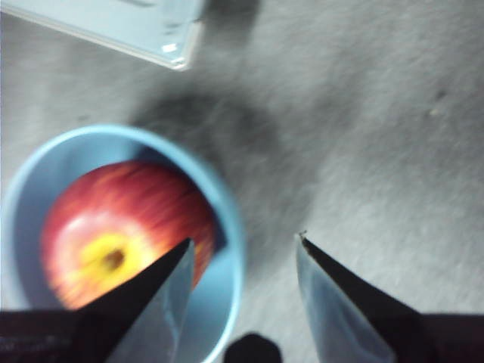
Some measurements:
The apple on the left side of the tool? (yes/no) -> Yes.
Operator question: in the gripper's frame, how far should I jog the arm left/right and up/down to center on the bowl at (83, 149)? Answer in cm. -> It's 7.6 centimetres to the left and 2.9 centimetres up.
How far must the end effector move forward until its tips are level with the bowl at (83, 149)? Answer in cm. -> Approx. 3.8 centimetres.
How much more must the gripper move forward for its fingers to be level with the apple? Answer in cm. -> 0.8 centimetres.
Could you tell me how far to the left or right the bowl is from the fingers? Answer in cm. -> From here, 7.6 centimetres to the left.
